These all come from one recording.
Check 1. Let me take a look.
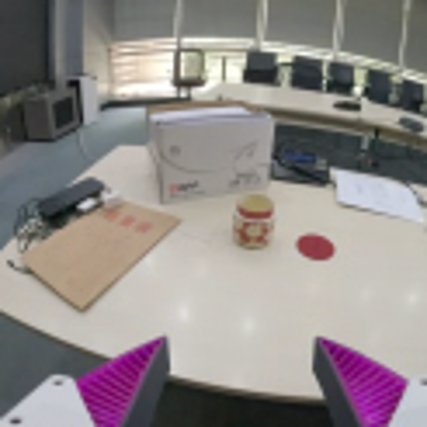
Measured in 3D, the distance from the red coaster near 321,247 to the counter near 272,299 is 20.3 centimetres.
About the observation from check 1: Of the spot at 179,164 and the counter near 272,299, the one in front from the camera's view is the counter near 272,299.
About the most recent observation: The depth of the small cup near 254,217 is 61.8 centimetres.
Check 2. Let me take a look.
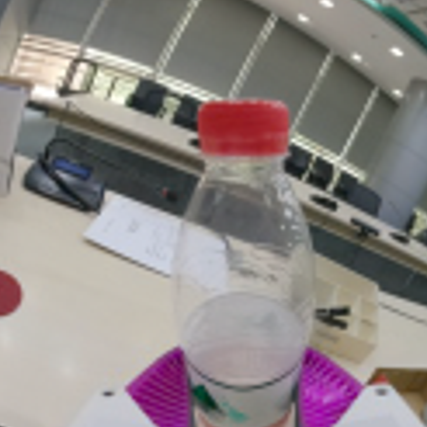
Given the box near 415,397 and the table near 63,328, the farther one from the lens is the box.
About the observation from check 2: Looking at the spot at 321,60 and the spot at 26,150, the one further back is the spot at 321,60.
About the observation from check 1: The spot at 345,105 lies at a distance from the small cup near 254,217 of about 176.8 centimetres.
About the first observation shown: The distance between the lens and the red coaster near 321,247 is 65.9 centimetres.
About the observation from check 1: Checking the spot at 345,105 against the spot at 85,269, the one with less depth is the spot at 85,269.
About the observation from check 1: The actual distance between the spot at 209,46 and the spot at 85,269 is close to 498.7 centimetres.
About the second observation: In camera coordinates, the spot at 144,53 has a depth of 437.3 centimetres.
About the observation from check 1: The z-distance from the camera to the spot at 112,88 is 484.9 centimetres.
